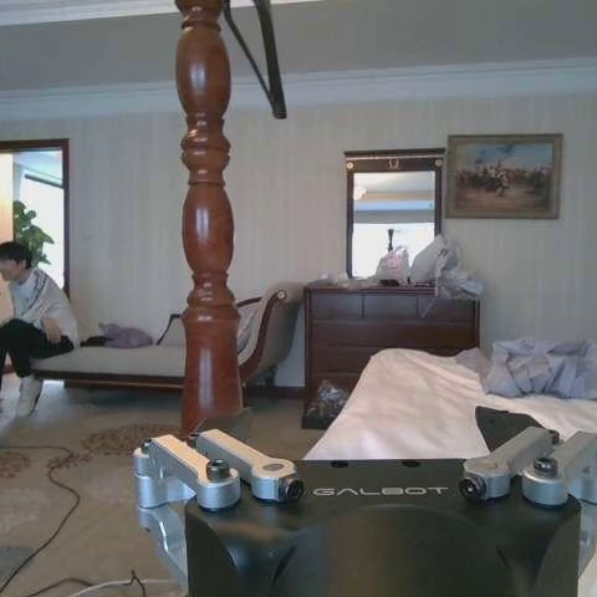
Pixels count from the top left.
Looking through the camera, the garment at (18, 338) is about 11 ft away.
Edge to edge, the gilt-framed painting spans 3 ft.
Measured point to point, the gilt-framed painting at (501, 174) and the reddish-brown turned wooden post at (210, 392) are 11 ft apart.
